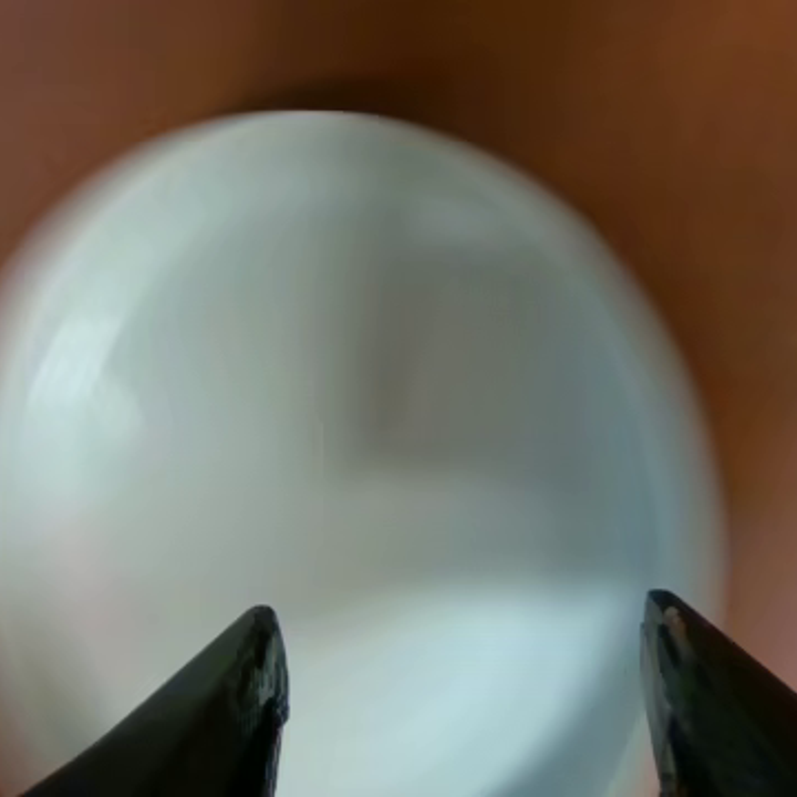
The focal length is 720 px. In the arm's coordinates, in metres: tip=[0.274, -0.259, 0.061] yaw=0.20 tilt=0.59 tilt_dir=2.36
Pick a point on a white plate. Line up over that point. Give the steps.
White plate: pixel (324, 406)
Going straight down, the gripper lands at: (554, 566)
Error right in the image ≈ -0.058 m
Error up in the image ≈ 0.036 m
Image right, in the arm's axes = (cos(yaw), sin(yaw)) = (cos(0.20), sin(0.20)) = (0.980, 0.199)
Image up, in the arm's axes = (-sin(yaw), cos(yaw)) = (-0.199, 0.980)
Move = error right * image right + error up * image up = -0.058 * (0.980, 0.199) + 0.036 * (-0.199, 0.980) = (-0.064, 0.024) m
New position = tip + move = (0.274, -0.259) + (-0.064, 0.024) = (0.210, -0.235) m
Distance to move = sqrt((-0.064)^2 + 0.024^2) = 0.068 m
Lined up to begin with (within 0.02 m)? 0.068 >= 0.02, so no
